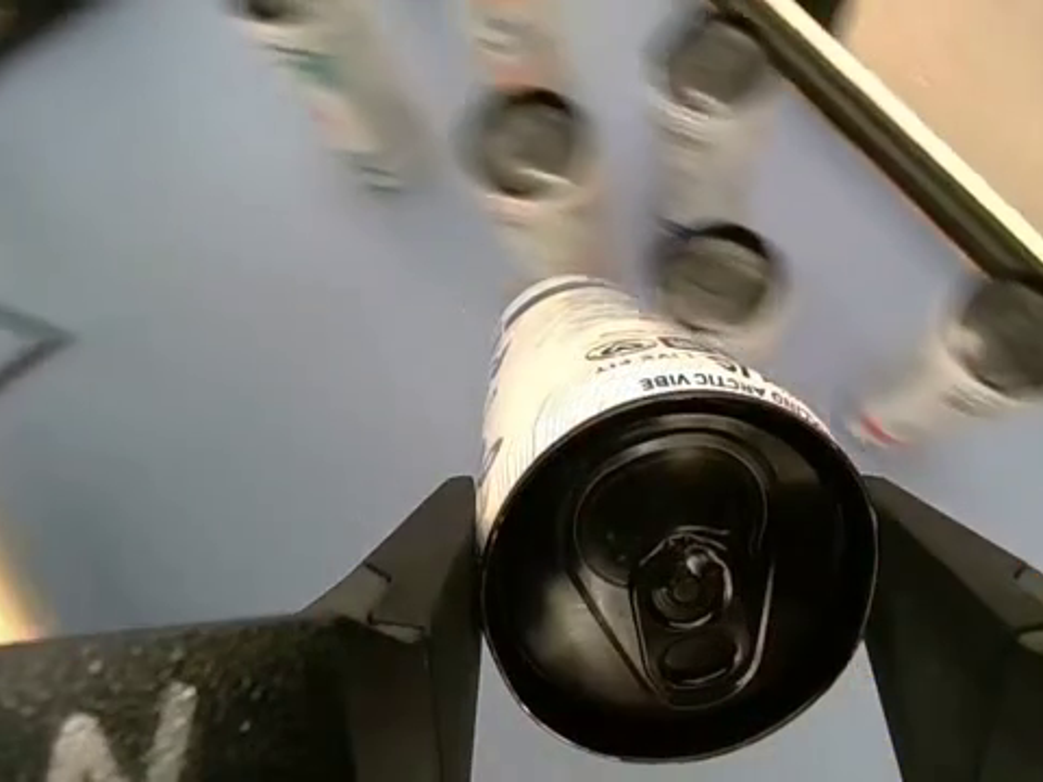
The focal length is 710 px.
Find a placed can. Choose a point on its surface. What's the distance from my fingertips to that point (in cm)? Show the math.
Where the fingertips would meet: at (681, 513), depth ≈ 10.9 cm
Placed can: at (1002, 350), depth ≈ 27.5 cm
Ahead = object depth − fingertip depth = 27.5 − 10.9 = 16.6 cm
Right of the fingertips ≈ 14.2 cm
Down from the fingertips ≈ -3.5 cm
Total distance = √(ahead² + right² + down²) = √(16.6² + 14.2² + (-3.5)²) = 22.1 cm
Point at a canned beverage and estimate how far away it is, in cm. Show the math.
Location: (713, 90)
Edge pixels: (655, 117), (770, 117)
Apparent size = 770 − 655 = 115 px
Real size ≈ 5.1 cm
Depth = focal length × real size ÷ apparent size = 710 × 5.1 ÷ 115 = 31.5 cm
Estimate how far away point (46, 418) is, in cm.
43.9
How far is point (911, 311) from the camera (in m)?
0.439
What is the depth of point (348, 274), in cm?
45.6
